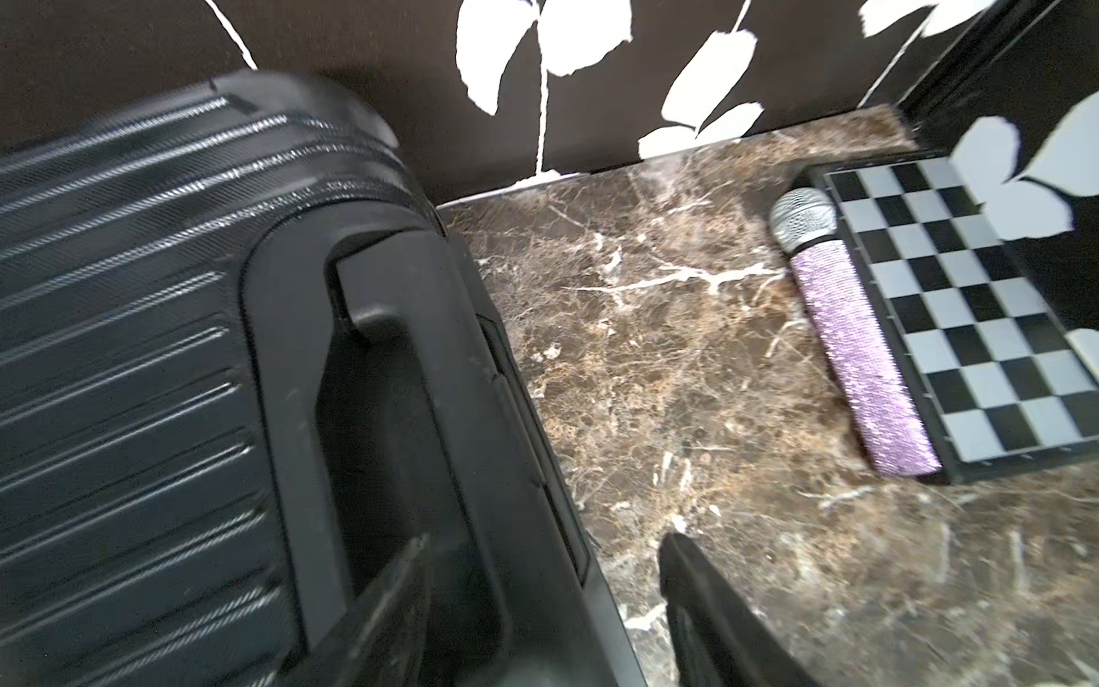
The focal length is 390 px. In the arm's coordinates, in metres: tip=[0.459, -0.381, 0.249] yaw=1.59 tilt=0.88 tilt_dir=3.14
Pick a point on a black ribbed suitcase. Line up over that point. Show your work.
Black ribbed suitcase: pixel (265, 404)
Going straight down, the gripper lands at: (537, 525)
Gap right in the picture ≈ -0.082 m
Gap up in the picture ≈ 0.038 m
Picture right, in the arm's axes = (cos(yaw), sin(yaw)) = (cos(1.59), sin(1.59)) = (-0.019, 1.000)
Picture up, in the arm's axes = (-sin(yaw), cos(yaw)) = (-1.000, -0.019)
Move = gap right × picture right + gap up × picture up = -0.082 × (-0.019, 1.000) + 0.038 × (-1.000, -0.019) = (-0.036, -0.083) m
Goal = tip + move = (0.459, -0.381) + (-0.036, -0.083) = (0.423, -0.464) m
Length of the move = √((-0.036)² + (-0.083)²) = 0.090 m
Already lined up (within 0.02 m)? 0.090 ≥ 0.02, so no
